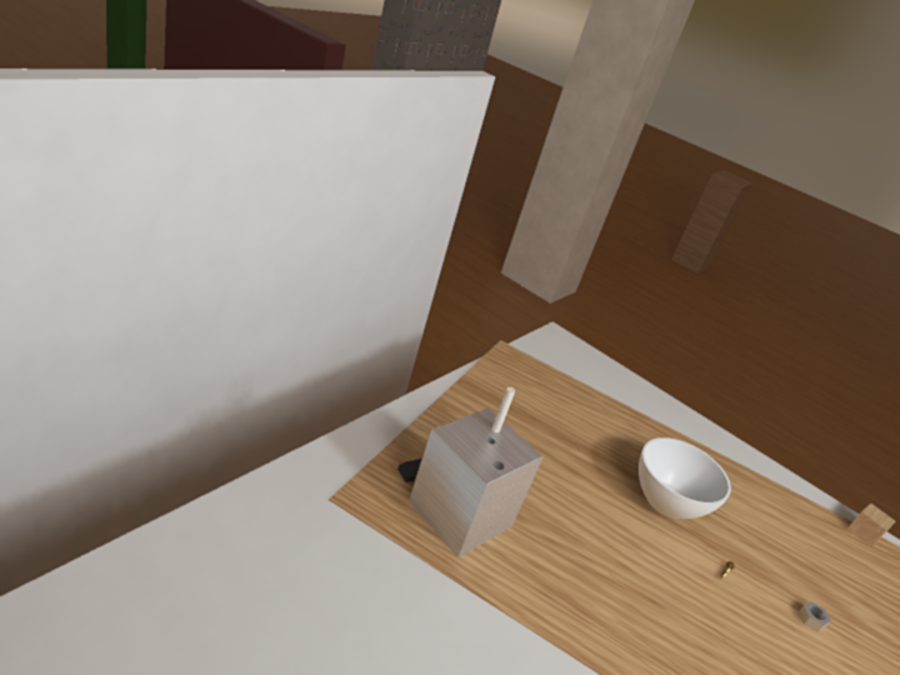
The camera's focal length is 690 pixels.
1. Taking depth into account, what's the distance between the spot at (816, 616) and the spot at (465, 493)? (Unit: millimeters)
318
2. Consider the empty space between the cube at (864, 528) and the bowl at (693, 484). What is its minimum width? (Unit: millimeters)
154
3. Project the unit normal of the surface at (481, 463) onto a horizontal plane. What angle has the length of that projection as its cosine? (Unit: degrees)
90
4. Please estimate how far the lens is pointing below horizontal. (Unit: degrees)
32
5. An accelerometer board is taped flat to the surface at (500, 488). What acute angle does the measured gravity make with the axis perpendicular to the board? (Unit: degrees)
90
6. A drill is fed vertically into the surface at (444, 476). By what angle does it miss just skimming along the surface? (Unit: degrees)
0
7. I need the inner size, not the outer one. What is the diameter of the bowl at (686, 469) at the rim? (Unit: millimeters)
78
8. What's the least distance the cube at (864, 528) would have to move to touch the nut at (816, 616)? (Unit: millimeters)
139
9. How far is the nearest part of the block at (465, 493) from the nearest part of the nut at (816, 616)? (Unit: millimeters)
245
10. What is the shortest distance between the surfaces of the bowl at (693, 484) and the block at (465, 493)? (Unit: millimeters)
128
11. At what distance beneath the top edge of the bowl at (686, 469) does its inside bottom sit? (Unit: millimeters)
38
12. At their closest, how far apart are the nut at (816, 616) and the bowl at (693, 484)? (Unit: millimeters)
97
